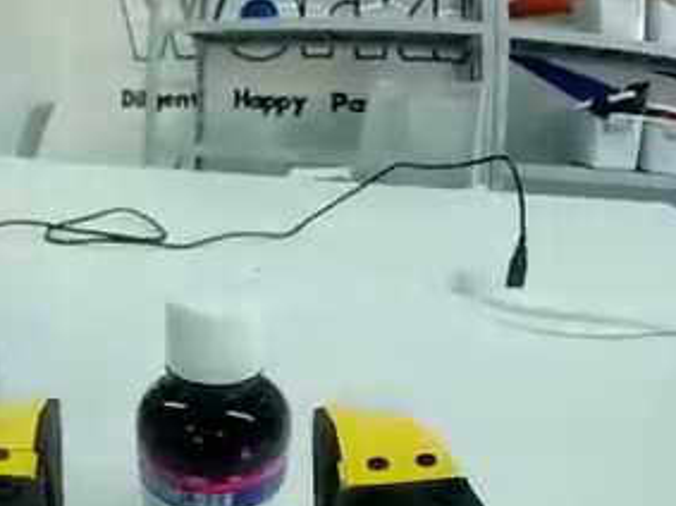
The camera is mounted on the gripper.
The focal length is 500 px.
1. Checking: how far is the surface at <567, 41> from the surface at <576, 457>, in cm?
196.5 cm
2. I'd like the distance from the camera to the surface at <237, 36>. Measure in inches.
93.3 in
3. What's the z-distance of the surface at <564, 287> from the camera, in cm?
44.6 cm
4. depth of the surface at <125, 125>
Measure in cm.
273.0 cm
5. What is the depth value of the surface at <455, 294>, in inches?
16.9 in
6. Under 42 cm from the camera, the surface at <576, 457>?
yes
